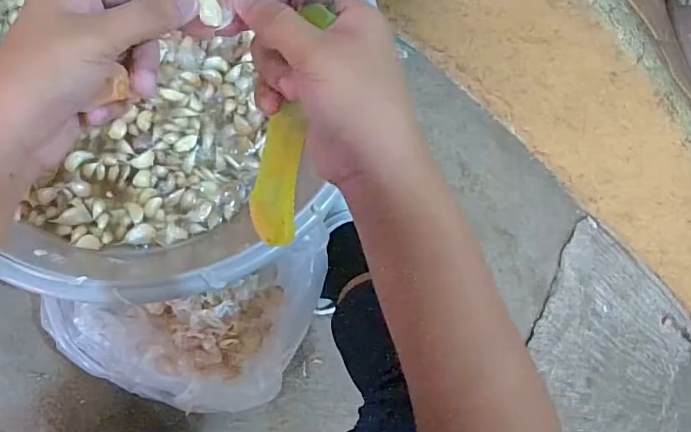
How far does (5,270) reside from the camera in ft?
1.390

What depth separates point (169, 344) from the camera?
570 millimetres

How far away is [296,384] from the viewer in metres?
0.785

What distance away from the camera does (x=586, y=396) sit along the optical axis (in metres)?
1.094

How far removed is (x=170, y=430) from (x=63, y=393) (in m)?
0.173

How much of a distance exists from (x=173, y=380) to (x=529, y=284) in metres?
0.755

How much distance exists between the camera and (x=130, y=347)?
566mm

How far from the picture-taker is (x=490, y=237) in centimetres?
97.6

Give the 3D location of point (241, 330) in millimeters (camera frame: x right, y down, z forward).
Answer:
(-119, 133, 585)

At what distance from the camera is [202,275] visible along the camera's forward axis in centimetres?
51.4

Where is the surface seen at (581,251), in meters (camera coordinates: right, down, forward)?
(0.552, 0.064, 1.111)

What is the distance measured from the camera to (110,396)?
0.657 m

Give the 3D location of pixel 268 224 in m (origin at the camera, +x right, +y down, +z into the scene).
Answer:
(-0.044, 0.005, 0.292)

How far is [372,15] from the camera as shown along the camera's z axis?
8.93 inches
